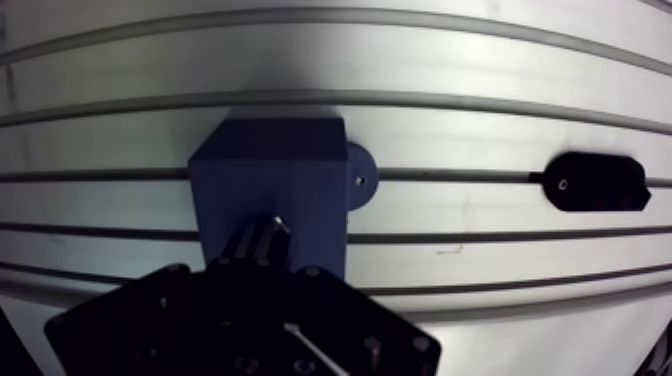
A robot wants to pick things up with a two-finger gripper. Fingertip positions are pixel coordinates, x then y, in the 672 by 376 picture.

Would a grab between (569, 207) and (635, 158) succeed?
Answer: No

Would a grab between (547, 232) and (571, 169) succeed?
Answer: No

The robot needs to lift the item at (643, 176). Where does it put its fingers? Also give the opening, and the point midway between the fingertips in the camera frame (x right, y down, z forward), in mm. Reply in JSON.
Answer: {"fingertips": [[588, 214], [608, 150]], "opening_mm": 54, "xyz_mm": [203, -12, 240]}

